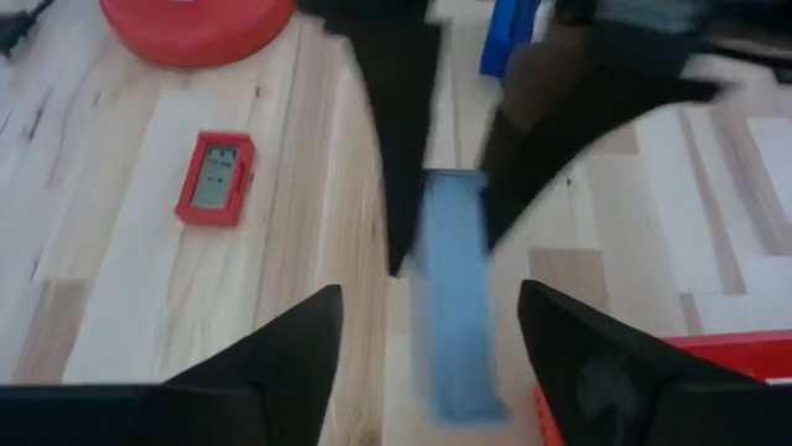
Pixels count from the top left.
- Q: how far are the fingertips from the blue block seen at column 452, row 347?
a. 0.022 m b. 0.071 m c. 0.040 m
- a
